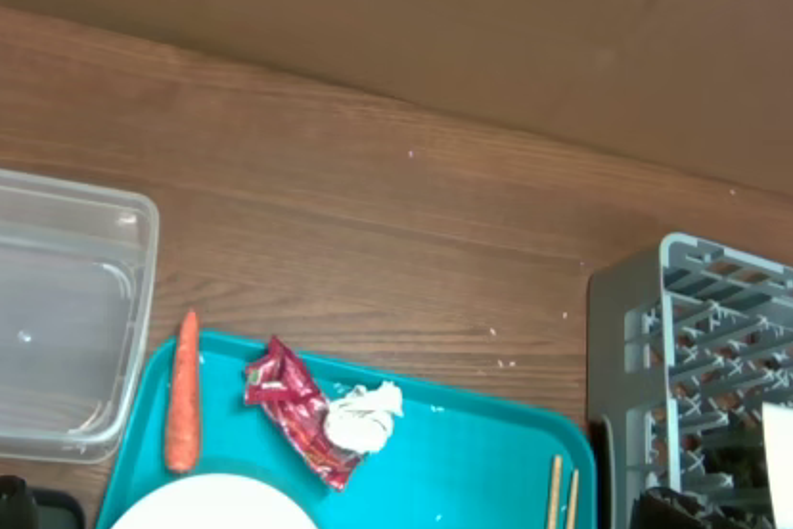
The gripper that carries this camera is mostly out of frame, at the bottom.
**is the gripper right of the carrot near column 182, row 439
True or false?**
True.

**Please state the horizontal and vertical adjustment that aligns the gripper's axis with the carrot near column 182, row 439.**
Left 11.8 centimeters and down 24.1 centimeters.

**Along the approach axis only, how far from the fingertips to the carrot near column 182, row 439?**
30.9 centimeters.

